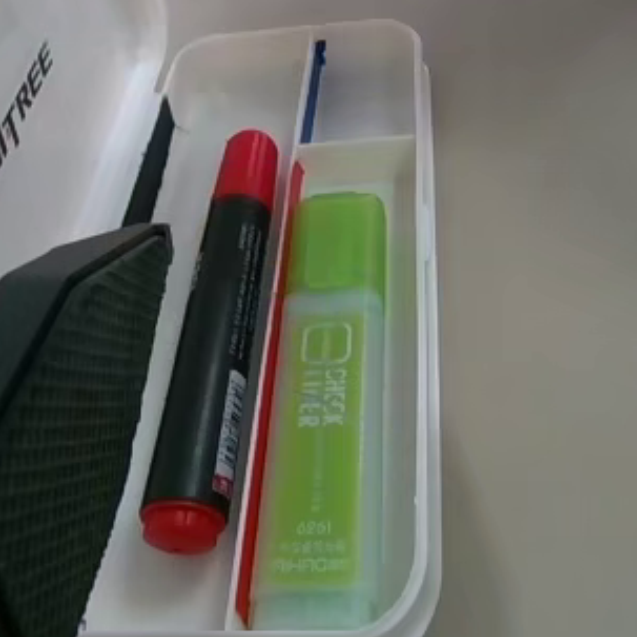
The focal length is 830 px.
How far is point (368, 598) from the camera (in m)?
0.165
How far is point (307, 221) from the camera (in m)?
0.224
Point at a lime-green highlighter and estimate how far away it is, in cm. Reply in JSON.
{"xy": [316, 581], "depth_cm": 16.4}
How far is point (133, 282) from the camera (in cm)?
9.1
